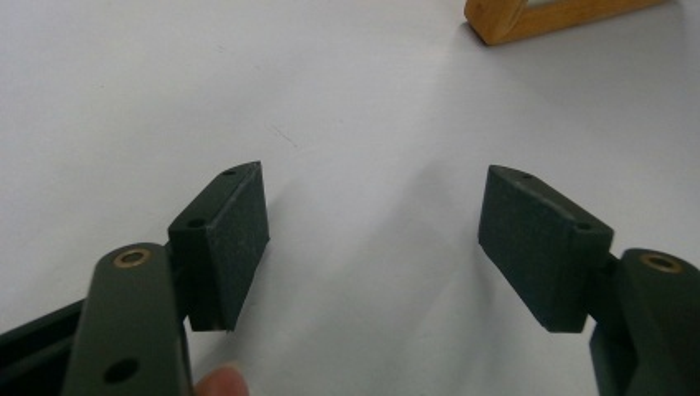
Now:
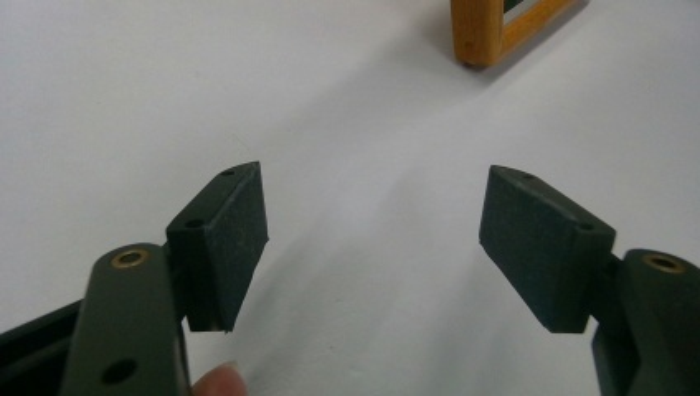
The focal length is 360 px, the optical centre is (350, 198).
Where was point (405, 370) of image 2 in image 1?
out of view
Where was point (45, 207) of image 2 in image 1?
[50, 226]
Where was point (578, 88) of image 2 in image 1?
[659, 66]
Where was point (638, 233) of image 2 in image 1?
out of view
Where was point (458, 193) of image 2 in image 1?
hidden
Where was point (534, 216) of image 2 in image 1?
on the gripper
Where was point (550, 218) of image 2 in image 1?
on the gripper
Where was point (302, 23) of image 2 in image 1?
out of view
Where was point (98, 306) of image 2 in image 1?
on the gripper
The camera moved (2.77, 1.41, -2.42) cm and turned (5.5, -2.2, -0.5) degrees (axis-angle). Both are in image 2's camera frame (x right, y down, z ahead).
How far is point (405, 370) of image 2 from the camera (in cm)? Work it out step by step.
In image 1: out of view, so can't triangulate
Estimated depth ≈ 11.1 cm
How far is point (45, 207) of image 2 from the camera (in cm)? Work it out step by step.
In image 1: (50, 226)
Lens distortion: small
Without the rotation = (50, 226) rotated by (-5.5, 2.2, 0.5) degrees = (69, 257)
Parallax in y = 257 - 207 = 50 px
Pixels from centre = 257 - 198 = 59 px
Depth = (focal length × move down - pixels from centre × move ahead) / parallax = (360 × 1.41 - 59 × (-2.42)) / 50 = (507.6 - (-142.78)) / 50 = 650.38 / 50 = 13.0 cm
